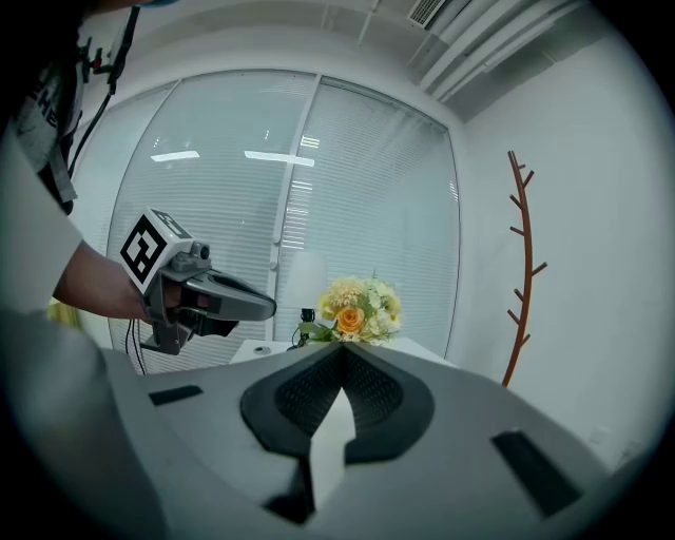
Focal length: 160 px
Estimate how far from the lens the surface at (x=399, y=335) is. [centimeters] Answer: About 81.3 cm.
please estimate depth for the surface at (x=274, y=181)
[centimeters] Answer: About 65.1 cm.
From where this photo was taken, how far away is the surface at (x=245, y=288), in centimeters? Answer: About 19.8 cm.
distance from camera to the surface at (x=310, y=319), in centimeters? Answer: About 52.6 cm.
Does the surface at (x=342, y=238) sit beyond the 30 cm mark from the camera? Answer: Yes.
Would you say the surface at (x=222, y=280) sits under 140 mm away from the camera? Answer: No.
